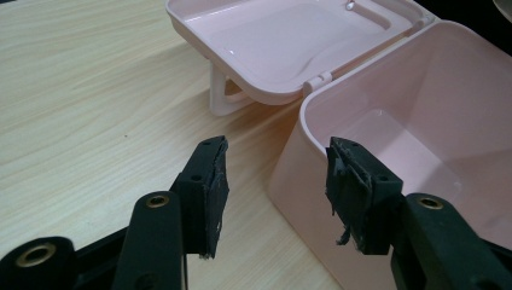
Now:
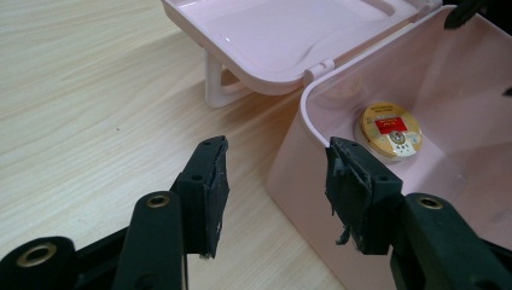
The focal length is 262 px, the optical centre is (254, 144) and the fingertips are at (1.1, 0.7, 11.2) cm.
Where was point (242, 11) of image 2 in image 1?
[244, 24]
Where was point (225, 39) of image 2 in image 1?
[229, 51]
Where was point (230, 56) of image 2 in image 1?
[233, 67]
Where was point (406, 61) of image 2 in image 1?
[401, 73]
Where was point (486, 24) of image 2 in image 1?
[478, 40]
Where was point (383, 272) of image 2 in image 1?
[380, 274]
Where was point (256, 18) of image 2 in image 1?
[258, 31]
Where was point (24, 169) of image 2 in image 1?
[37, 174]
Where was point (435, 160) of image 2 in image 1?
[432, 167]
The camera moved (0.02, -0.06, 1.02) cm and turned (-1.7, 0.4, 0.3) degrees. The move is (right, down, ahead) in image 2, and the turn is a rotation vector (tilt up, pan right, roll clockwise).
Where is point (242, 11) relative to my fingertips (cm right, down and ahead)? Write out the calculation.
Same point in image 1: (244, 24)
Lens distortion: small
Corrected for the turn = (244, 24) rotated by (1.7, -0.4, -0.3) degrees = (241, 14)
Disparity in y = 14 - 11 = 3 px, too small to triangulate
Estimated depth: about 23.5 cm
Right of the camera = (x - centre x) * depth / focal length = (242 - 254) * 23.5 / 262 = -1.1 cm
Down from the camera = (y - centre y) * depth / focal length = (11 - 144) * 23.5 / 262 = -11.9 cm
From the fingertips = (right, down, depth) - fingertips = (-1.1, -11.9, 23.5) - (1.1, 0.7, 11.2) = (-2.2, -12.6, 12.3) cm
Between the fingers? no
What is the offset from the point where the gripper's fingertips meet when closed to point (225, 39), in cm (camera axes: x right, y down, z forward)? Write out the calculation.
Same point in image 1: (229, 51)
Lens distortion: small
Corrected for the turn = (229, 51) rotated by (1.7, -0.4, -0.3) degrees = (226, 42)
Disparity in y = 42 - 39 = 3 px, too small to triangulate
Estimated depth: about 20.9 cm
Right of the camera = (x - centre x) * depth / focal length = (225 - 254) * 20.9 / 262 = -2.3 cm
Down from the camera = (y - centre y) * depth / focal length = (39 - 144) * 20.9 / 262 = -8.4 cm
From the fingertips = (right, down, depth) - fingertips = (-2.3, -8.4, 20.9) - (1.1, 0.7, 11.2) = (-3.4, -9.1, 9.7) cm
Between the fingers? no
